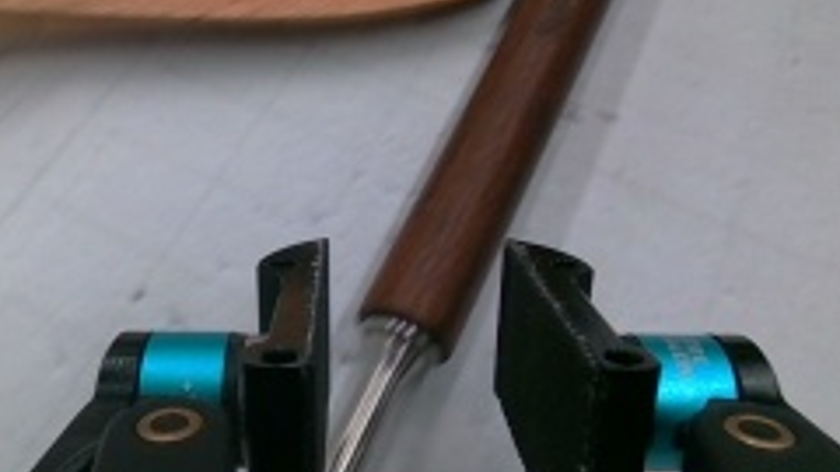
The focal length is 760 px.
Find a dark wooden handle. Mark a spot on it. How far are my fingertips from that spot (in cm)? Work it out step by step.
Where the fingertips would meet: at (413, 314), depth ≈ 11.2 cm
Dark wooden handle: at (428, 281), depth ≈ 11.6 cm
Forward = object depth - fingertip depth = 11.6 - 11.2 = 0.4 cm
Right of the fingertips ≈ 0.3 cm
Down from the fingertips ≈ -0.5 cm
Total distance = sqrt(forward^2 + right^2 + down^2) = sqrt(0.4^2 + 0.3^2 + (-0.5)^2) = 0.7 cm
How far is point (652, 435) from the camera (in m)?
0.07
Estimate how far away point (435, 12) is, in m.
0.17
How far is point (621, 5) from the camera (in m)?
0.18
